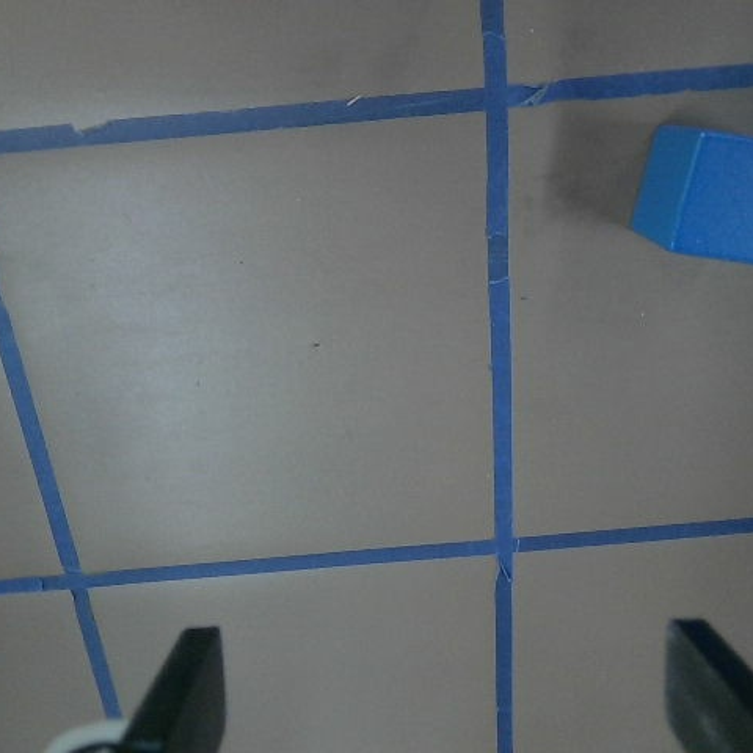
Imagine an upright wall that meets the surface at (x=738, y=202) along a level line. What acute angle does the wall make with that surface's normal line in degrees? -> 2
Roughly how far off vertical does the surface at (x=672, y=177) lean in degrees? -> 0
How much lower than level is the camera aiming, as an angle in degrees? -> 68
